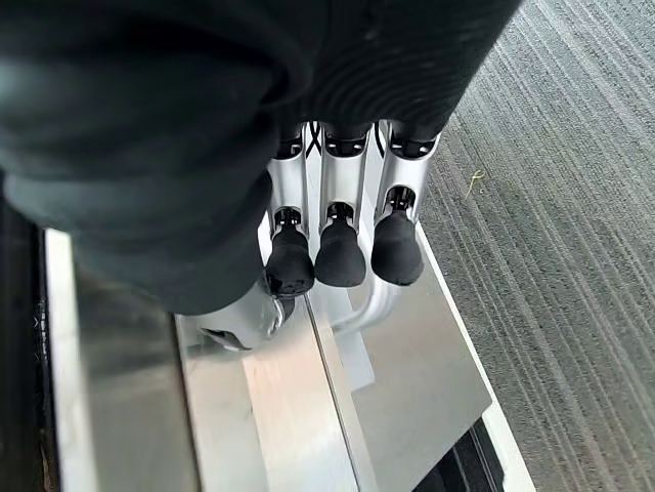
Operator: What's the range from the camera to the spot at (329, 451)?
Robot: 16.2 cm.
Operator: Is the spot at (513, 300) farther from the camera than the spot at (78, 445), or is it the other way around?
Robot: The spot at (513, 300), I'd say.
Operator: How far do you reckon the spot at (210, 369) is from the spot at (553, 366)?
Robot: My estimate is 55.3 cm.
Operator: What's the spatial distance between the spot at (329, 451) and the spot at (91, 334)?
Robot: The distance is about 12.1 cm.
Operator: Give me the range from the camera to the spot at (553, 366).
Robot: About 49.3 cm.
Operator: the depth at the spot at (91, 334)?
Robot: Maybe 12.4 cm.
